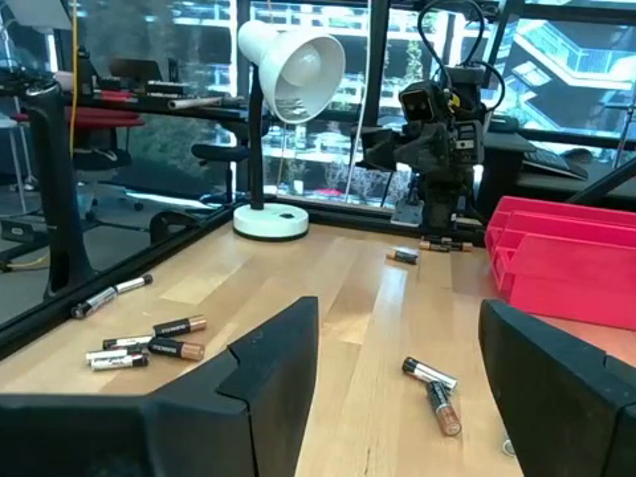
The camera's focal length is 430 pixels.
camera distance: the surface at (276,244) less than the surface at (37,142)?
yes
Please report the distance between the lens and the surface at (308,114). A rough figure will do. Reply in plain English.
Somewhere near 653 millimetres.
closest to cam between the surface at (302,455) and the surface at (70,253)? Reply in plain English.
The surface at (302,455) is closer.
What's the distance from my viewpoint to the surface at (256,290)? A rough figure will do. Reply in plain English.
Its depth is about 523 millimetres.
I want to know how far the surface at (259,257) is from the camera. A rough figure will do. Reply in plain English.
The depth is 622 millimetres.
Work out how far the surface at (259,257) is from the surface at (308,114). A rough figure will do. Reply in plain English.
Best guess: 228 millimetres.
